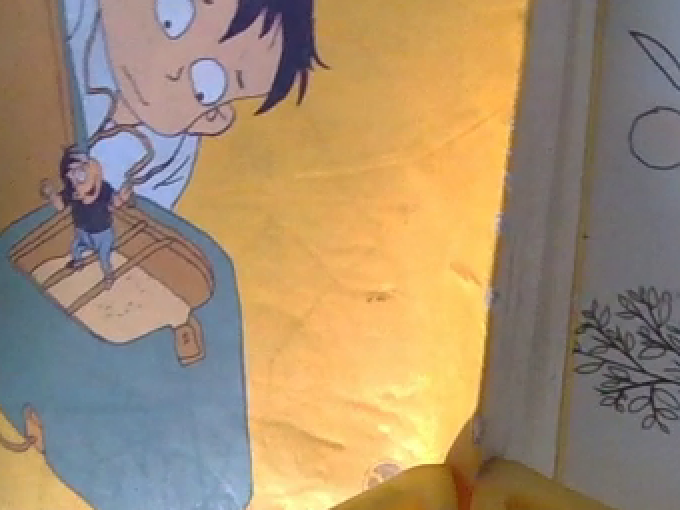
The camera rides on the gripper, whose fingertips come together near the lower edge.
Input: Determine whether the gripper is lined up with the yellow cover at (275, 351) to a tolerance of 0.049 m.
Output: yes
